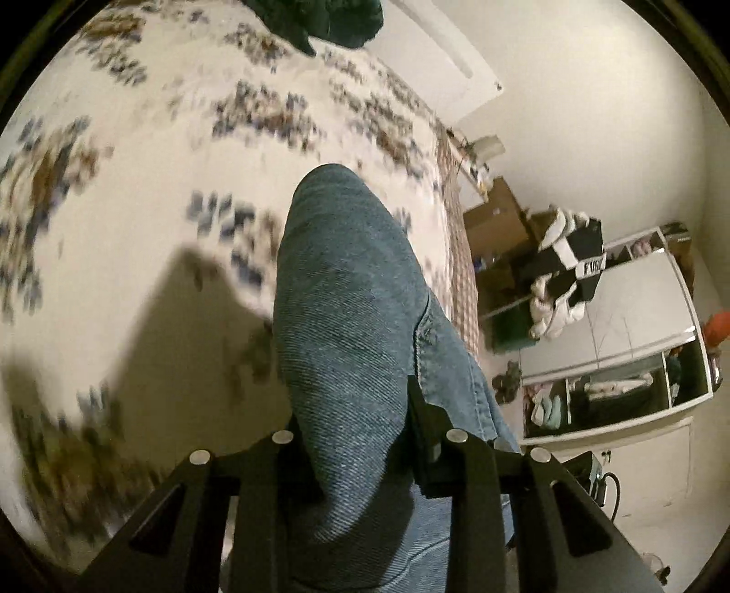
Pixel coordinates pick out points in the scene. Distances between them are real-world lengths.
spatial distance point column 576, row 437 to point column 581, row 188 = 227.7cm
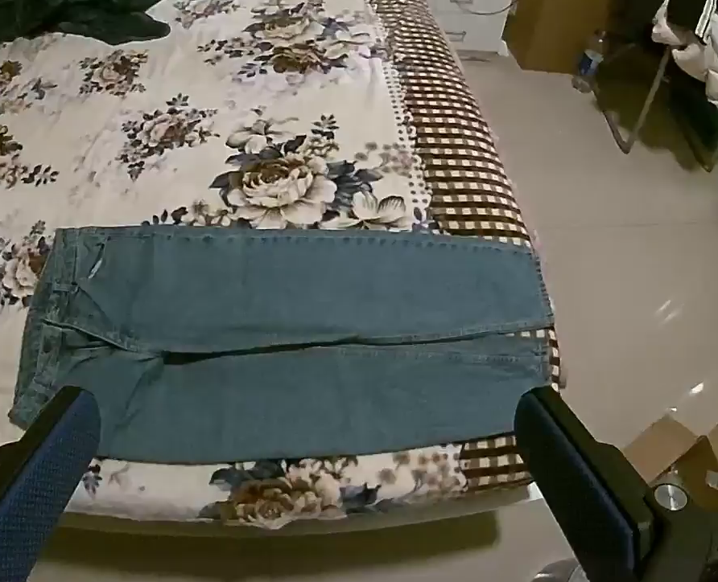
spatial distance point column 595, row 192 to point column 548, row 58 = 78.4cm
